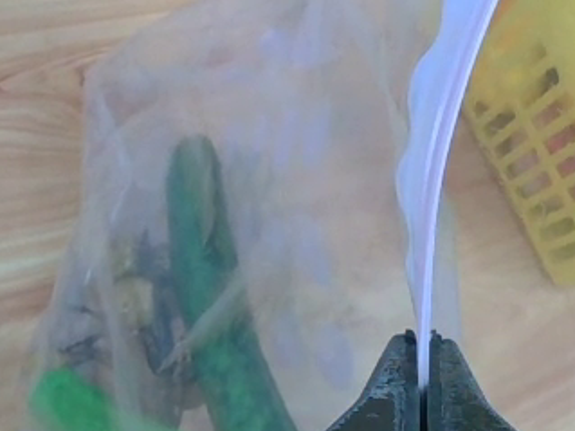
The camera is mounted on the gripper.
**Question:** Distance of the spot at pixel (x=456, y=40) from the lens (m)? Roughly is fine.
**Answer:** 0.12 m.

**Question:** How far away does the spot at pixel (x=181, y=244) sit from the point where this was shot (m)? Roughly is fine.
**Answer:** 0.39 m.

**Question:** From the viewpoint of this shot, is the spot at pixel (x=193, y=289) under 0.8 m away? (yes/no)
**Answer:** Yes.

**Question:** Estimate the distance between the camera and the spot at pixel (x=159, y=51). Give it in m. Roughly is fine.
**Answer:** 0.43 m.

